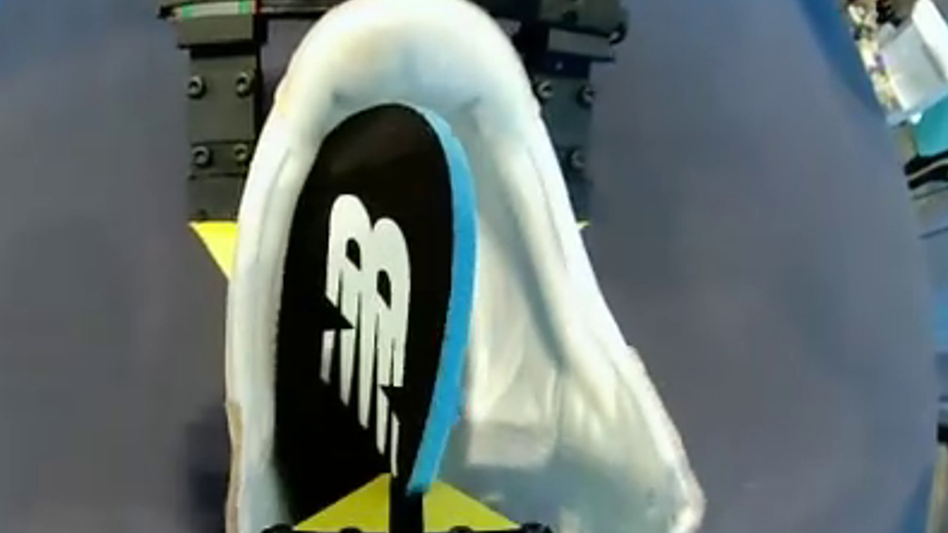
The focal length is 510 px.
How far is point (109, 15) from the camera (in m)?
0.207
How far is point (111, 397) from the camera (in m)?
0.178
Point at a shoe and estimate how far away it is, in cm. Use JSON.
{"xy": [390, 68], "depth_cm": 9.7}
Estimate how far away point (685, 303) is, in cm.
20.6
